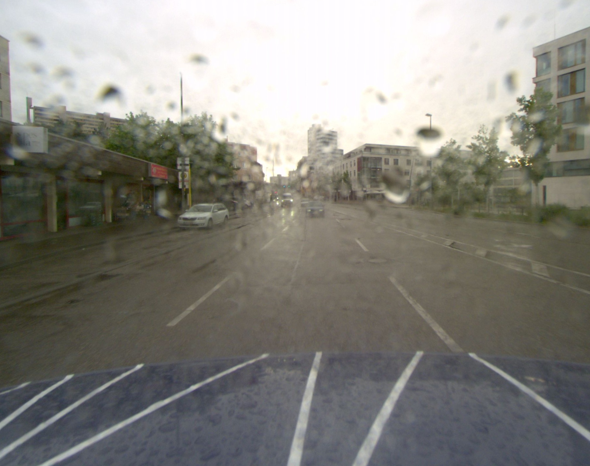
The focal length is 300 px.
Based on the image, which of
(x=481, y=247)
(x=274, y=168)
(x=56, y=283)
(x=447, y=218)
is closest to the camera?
(x=56, y=283)

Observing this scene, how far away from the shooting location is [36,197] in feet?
47.0

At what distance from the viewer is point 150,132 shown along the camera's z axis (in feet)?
105

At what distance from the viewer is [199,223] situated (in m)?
17.0

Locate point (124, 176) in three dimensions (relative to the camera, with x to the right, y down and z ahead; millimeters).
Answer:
(-10052, -3469, 18493)

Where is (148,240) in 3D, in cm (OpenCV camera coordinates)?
(-631, 25, 1376)

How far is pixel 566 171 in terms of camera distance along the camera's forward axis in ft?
107

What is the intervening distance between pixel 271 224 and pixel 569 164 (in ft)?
120

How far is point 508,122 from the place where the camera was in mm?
15637

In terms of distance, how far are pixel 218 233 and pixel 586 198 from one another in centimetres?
4005

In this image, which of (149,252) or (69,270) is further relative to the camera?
(149,252)

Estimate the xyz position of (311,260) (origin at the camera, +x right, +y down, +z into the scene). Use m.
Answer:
(0.51, 0.75, 8.45)

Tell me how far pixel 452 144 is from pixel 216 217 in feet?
68.3

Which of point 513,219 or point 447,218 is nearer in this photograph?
point 513,219

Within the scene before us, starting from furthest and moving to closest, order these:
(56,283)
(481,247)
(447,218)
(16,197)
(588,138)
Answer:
1. (588,138)
2. (447,218)
3. (16,197)
4. (481,247)
5. (56,283)

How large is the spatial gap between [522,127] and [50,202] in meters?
23.9

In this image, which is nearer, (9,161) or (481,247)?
(481,247)

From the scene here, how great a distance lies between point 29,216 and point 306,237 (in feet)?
39.7

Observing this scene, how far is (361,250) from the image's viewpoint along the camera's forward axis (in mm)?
9552

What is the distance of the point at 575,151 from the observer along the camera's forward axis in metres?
31.1

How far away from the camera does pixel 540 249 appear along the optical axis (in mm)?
8444

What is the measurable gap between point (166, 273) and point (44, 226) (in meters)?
11.0

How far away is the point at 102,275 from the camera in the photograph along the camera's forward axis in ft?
26.1
